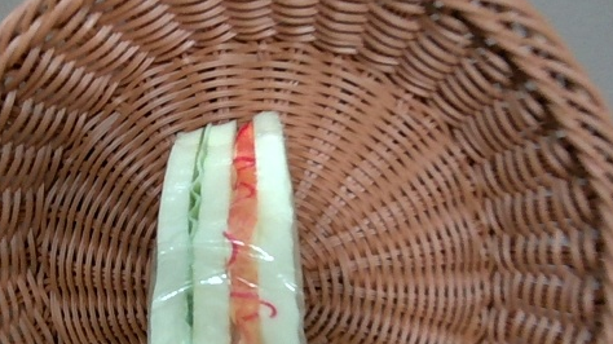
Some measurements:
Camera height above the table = 0.247 m
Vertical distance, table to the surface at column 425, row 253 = 0.018 m
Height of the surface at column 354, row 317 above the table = 0.016 m
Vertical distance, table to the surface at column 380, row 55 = 0.023 m
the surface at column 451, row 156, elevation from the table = 0.016 m
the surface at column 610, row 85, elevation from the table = 0.000 m
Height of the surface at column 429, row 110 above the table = 0.018 m
